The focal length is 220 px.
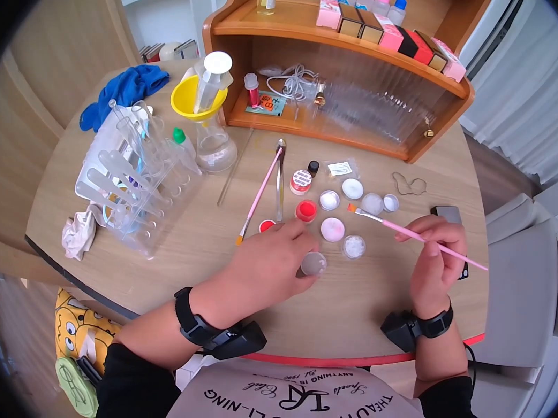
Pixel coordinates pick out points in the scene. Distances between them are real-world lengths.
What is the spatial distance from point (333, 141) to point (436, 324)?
1.075ft

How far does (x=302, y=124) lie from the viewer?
1.153ft

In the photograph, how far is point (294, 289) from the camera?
232 mm

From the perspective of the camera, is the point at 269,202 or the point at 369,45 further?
the point at 269,202

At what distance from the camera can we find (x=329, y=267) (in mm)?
285

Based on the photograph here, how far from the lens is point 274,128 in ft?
1.157

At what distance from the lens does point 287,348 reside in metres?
0.246

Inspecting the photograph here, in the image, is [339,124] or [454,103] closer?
[454,103]

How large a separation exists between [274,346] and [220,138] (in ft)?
1.020

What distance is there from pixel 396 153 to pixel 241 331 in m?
0.367

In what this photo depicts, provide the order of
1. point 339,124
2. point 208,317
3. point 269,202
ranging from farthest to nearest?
point 339,124, point 269,202, point 208,317

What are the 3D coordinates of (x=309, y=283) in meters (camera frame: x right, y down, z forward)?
(0.037, 0.092, 0.251)

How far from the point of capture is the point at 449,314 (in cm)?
18.6

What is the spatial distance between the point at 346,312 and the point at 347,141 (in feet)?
0.902

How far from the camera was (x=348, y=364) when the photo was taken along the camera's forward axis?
0.234 m

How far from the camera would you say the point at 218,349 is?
20.3 centimetres

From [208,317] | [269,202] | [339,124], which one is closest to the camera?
[208,317]

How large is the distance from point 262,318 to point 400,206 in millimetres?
274

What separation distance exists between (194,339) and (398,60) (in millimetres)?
377

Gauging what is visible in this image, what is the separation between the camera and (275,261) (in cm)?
21.5

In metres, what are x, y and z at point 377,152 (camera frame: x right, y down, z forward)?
(0.172, -0.099, 0.338)

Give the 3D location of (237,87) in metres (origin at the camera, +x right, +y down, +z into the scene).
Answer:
(-0.080, -0.225, 0.348)
